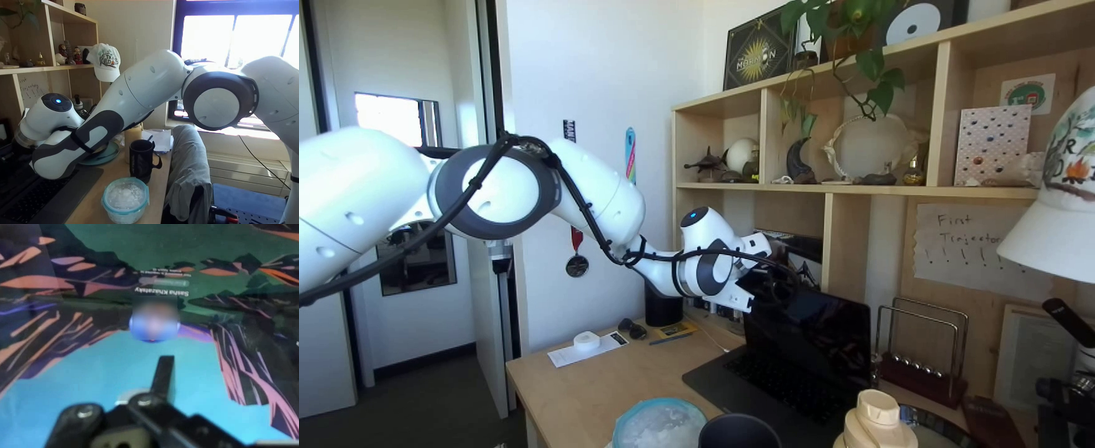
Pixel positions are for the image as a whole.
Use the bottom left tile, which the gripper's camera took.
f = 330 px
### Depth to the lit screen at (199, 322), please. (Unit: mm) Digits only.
178

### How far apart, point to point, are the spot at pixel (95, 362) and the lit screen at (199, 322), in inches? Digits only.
2.3

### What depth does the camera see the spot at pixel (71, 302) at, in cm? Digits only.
19.7

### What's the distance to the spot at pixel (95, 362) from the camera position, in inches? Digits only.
6.7

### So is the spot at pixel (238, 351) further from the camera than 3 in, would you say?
Yes.

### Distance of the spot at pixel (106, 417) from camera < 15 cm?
Yes.

